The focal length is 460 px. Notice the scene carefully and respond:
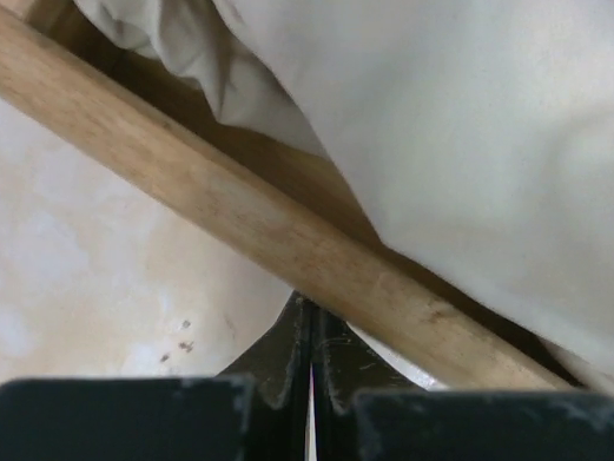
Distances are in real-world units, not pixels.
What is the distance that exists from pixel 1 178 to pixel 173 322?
0.071m

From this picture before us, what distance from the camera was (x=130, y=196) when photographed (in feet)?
0.487

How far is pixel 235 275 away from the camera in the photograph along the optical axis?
151 millimetres

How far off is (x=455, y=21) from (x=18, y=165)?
13.5 centimetres

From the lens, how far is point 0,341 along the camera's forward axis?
0.151 m

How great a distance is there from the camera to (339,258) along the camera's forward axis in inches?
3.99

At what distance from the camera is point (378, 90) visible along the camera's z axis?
9.8cm

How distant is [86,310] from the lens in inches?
5.96

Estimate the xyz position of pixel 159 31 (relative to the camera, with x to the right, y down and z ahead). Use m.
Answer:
(-0.032, -0.044, 0.102)

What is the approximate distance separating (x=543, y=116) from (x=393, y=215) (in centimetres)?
4.1

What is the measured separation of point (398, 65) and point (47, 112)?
0.075m

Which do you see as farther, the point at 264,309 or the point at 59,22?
the point at 264,309

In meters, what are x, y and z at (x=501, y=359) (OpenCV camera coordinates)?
(0.045, 0.030, 0.104)

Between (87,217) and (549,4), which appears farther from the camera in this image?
(87,217)

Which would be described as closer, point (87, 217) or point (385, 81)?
point (385, 81)

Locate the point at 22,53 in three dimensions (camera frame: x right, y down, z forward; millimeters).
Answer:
(-58, -36, 95)

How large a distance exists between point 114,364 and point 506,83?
0.143 metres

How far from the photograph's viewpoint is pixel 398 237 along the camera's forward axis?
100mm

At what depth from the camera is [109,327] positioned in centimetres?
15.2

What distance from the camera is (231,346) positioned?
0.153 metres

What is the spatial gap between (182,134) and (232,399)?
7.6 centimetres
